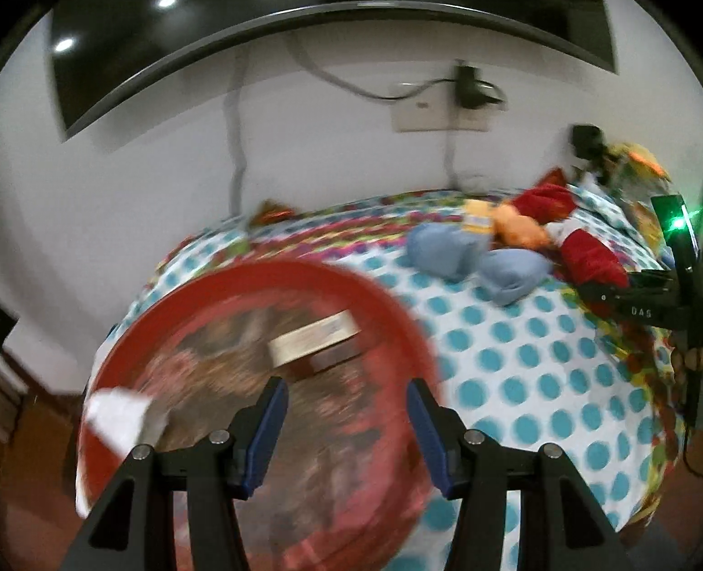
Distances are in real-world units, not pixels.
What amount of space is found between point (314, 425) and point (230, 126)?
1.389 ft

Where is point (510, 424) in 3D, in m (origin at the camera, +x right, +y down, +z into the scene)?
(0.116, 0.098, 0.159)

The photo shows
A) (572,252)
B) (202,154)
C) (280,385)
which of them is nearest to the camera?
(280,385)

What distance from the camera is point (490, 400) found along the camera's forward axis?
0.178m

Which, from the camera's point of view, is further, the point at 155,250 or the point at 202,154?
the point at 155,250

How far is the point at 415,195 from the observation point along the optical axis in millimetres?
453

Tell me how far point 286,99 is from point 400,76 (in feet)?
0.575

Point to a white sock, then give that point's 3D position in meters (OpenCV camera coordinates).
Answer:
(119, 413), at (-0.186, 0.098, 0.147)

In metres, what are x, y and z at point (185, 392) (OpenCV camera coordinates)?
(-0.156, 0.098, 0.214)

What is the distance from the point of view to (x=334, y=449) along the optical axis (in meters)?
0.168

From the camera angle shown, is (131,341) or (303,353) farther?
(131,341)

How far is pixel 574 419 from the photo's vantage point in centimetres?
14.6

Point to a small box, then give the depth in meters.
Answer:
[312,338], 0.210 meters

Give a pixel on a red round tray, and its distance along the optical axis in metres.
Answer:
(396, 321), 0.215 metres

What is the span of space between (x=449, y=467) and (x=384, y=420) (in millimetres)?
126

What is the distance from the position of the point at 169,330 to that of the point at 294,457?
0.220 metres

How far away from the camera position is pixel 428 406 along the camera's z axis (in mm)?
91

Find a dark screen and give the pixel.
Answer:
[304, 21]

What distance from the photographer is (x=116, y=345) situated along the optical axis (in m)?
0.220

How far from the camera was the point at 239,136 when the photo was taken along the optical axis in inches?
14.53

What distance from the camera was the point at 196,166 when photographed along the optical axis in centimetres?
38.5
